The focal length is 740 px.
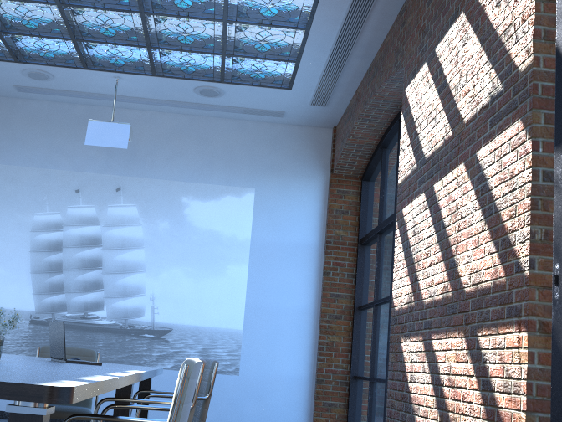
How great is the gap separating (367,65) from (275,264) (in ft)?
9.41

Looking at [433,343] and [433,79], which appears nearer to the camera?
[433,343]

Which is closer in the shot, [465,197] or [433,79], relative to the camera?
[465,197]

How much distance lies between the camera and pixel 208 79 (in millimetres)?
8369

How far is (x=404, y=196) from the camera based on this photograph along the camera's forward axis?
555 cm

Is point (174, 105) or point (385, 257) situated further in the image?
point (174, 105)

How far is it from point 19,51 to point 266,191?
3.40 meters

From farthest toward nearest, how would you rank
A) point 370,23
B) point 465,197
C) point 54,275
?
point 54,275 → point 370,23 → point 465,197

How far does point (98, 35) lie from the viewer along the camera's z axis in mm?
7419

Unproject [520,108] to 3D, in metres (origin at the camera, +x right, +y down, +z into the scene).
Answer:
(1.11, -0.47, 3.52)

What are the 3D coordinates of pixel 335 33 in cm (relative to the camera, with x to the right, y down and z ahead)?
(51, -165, 701)

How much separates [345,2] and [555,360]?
4.82 meters

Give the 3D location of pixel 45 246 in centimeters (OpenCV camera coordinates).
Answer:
(-293, 44, 908)

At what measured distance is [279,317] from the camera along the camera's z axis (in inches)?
362

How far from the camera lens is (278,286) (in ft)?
30.4

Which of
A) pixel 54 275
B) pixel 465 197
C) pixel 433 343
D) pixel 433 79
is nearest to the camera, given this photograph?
pixel 465 197

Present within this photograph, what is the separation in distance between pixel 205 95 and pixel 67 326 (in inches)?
129

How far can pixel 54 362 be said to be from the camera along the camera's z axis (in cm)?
501

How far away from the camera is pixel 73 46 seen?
7725 millimetres

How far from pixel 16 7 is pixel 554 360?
20.5ft

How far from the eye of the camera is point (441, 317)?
438 centimetres

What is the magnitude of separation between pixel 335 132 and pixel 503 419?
659 centimetres

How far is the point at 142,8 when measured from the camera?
22.2 ft
